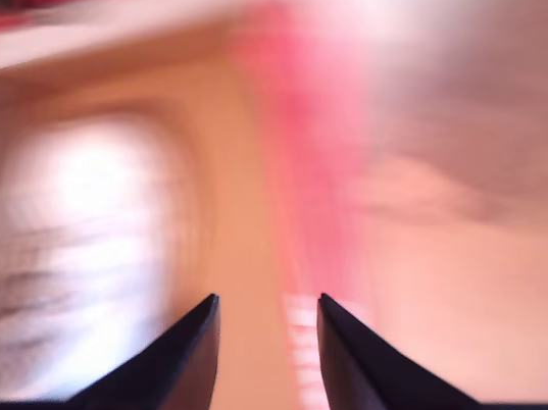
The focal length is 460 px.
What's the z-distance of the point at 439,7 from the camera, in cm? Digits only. 24.9
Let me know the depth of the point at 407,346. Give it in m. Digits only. 0.261
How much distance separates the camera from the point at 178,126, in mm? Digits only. 291
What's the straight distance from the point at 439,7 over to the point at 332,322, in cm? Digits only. 20.4
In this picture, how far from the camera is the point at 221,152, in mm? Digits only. 284
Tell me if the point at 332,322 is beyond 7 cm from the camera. yes
